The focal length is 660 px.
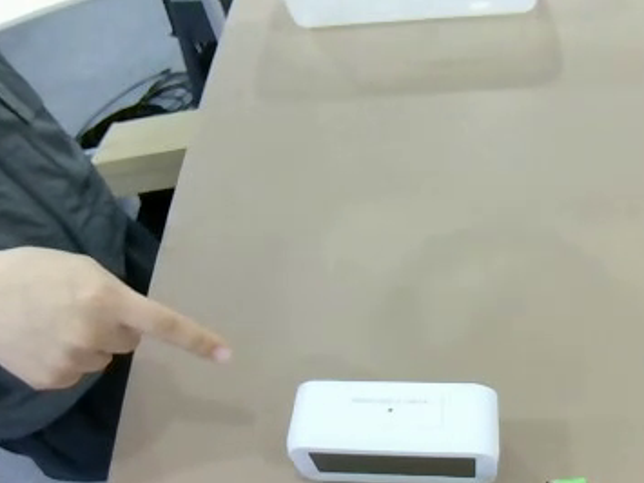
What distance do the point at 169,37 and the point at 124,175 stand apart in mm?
982

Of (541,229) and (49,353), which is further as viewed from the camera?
(541,229)

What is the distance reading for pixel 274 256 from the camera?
582 mm

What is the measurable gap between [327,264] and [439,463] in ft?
0.728

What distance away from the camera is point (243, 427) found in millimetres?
489

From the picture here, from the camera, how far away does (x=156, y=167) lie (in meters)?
1.778

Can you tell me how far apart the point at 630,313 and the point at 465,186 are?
7.46 inches

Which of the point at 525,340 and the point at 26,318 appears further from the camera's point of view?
the point at 525,340

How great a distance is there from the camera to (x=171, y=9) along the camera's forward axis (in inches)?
72.51

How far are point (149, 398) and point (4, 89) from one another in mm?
344

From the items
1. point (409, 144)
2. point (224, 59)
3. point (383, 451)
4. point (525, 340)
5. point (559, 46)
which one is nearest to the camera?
point (383, 451)

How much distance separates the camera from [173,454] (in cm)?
48.7

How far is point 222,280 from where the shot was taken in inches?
22.77

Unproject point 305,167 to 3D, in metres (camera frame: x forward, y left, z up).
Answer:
(0.641, 0.016, 0.072)

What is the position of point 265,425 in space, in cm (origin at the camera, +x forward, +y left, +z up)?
(48.6, 4.4, -13.9)

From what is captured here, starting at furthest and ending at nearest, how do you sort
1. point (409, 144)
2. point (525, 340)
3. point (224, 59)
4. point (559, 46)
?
point (224, 59) → point (559, 46) → point (409, 144) → point (525, 340)

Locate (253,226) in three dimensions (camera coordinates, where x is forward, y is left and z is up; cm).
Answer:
(61.0, 6.4, 1.5)

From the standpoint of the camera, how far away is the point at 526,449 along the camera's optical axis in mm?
434

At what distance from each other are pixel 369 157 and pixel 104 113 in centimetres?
193.2

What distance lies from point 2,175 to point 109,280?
0.296 meters

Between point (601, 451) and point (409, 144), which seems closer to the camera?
point (601, 451)

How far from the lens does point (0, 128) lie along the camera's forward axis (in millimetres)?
584

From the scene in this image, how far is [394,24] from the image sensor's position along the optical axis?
2.489ft
